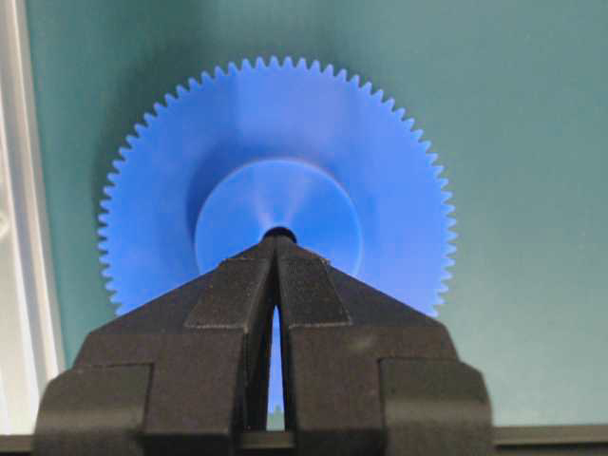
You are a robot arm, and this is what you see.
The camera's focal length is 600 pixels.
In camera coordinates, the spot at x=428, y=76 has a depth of nine inches.
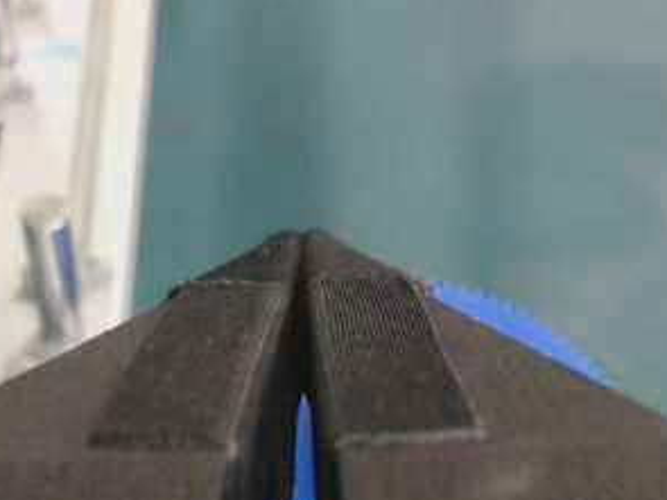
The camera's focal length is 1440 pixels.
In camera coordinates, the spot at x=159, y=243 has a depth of eighteen inches.
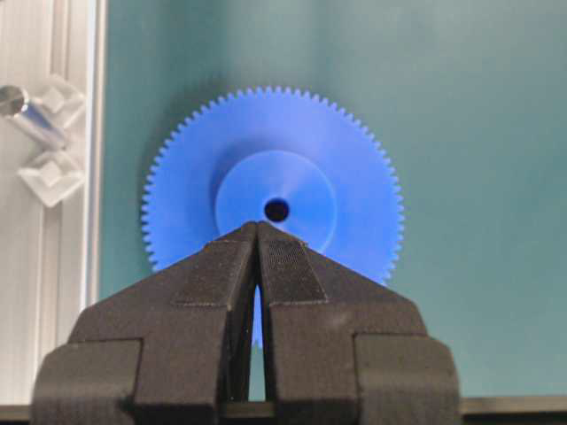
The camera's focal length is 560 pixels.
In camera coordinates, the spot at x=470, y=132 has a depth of twelve inches.
